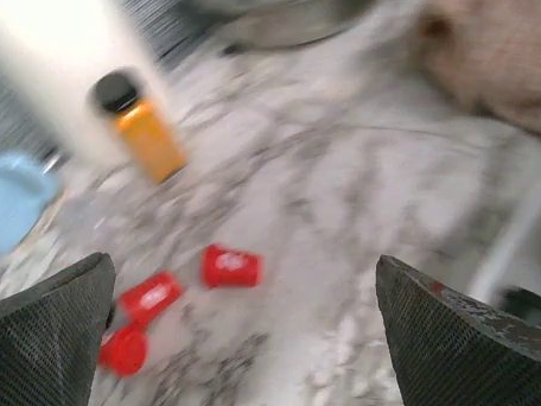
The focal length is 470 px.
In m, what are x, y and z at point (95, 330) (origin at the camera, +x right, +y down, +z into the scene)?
(-0.051, 0.037, 0.132)

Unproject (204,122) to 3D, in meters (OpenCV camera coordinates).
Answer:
(-0.070, -0.085, 0.492)

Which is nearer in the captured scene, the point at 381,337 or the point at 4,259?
the point at 381,337

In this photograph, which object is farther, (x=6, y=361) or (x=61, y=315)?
(x=61, y=315)

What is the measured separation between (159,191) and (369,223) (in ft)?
0.671

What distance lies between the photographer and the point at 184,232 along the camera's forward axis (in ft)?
1.358

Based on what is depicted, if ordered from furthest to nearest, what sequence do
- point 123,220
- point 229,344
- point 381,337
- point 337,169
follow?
1. point 123,220
2. point 337,169
3. point 229,344
4. point 381,337

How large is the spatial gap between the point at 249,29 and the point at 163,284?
290 millimetres

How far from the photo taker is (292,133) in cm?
45.0

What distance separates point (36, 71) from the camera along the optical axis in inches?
15.16

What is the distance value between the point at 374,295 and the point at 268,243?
0.313 feet

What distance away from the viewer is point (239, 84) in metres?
0.512

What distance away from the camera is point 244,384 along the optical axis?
0.323m

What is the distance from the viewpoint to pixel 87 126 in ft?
1.403

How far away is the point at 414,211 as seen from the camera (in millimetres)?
369

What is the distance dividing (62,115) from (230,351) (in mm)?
263

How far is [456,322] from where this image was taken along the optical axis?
94 mm

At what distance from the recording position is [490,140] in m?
0.389

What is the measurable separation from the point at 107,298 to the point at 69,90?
1.021 ft

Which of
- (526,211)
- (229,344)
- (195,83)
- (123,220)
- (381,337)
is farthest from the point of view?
(195,83)

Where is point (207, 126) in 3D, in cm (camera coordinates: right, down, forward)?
(-6.7, -8.0, 48.7)

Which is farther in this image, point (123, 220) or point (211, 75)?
point (211, 75)

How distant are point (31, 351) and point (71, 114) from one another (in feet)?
1.203
